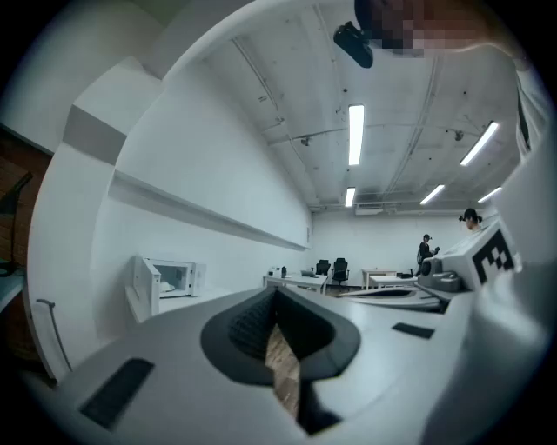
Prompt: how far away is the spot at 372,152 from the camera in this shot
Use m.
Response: 2.338 m

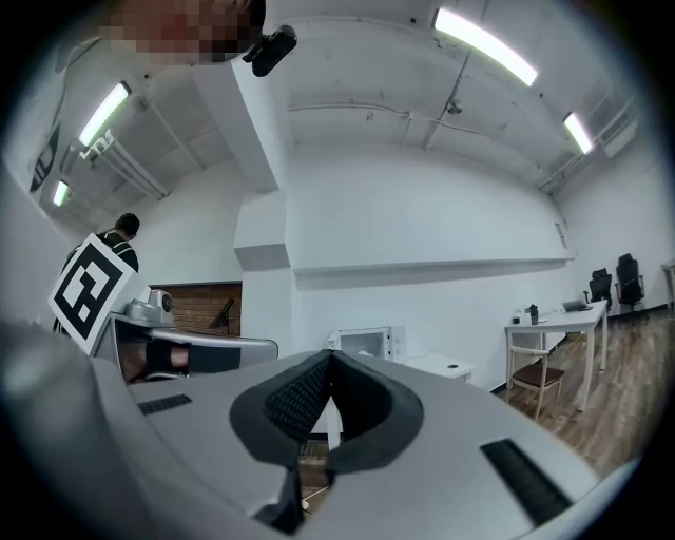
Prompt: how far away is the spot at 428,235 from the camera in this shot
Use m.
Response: 1.287 m

